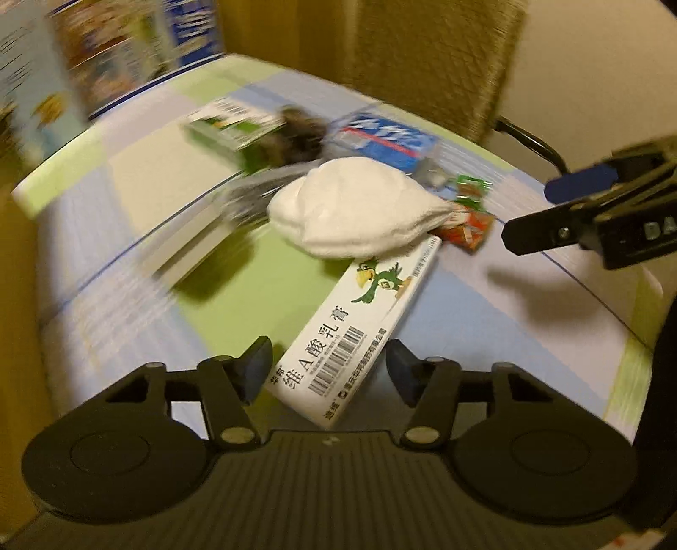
farther item, the spot at [196, 65] vs the spot at [308, 294] = The spot at [196, 65]
the spot at [389, 21] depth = 60.1 centimetres
camera proximity the spot at [493, 25] vs the spot at [100, 85] = The spot at [100, 85]
measured depth of the spot at [221, 106] = 28.6 centimetres
the spot at [212, 331] depth estimate = 18.2 centimetres
